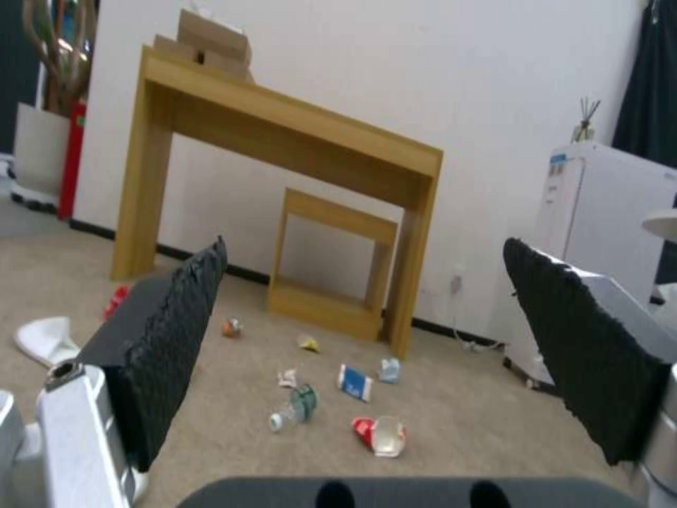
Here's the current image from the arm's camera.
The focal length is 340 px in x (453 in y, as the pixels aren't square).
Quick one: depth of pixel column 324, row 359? About 1.41 metres from the camera.
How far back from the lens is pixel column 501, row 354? It's about 2.35 metres away.
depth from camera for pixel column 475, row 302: 2.38 metres from the camera.
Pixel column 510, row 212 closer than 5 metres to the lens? Yes
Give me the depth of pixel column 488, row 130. 2.28 metres from the camera.
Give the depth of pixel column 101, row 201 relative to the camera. Estimated at 2.06 metres.
